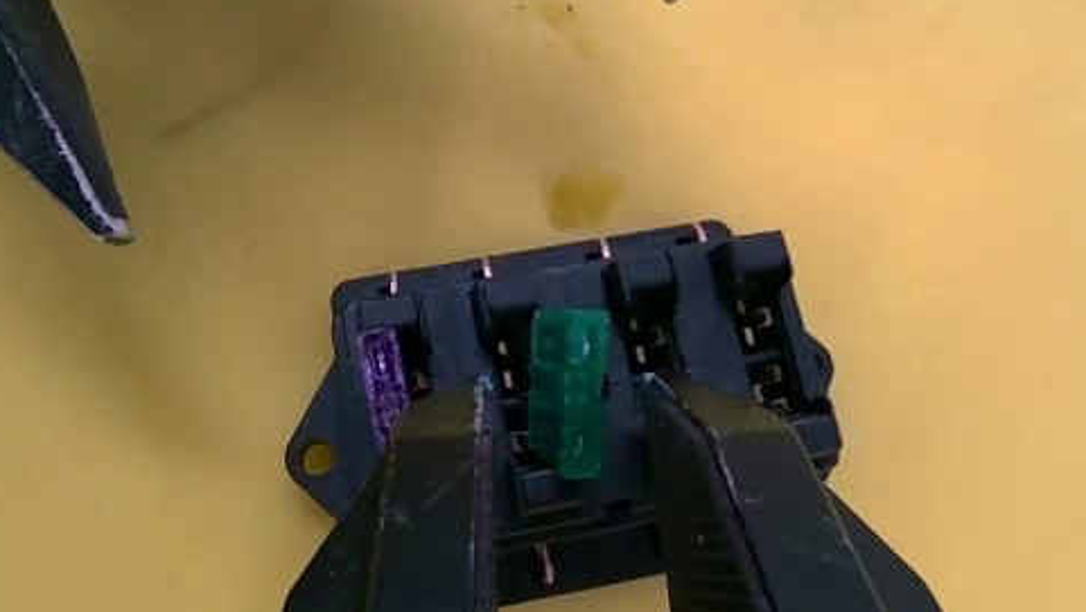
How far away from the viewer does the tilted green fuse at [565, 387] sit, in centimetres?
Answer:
10.9 cm
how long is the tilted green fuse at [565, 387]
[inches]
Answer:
0.8 in
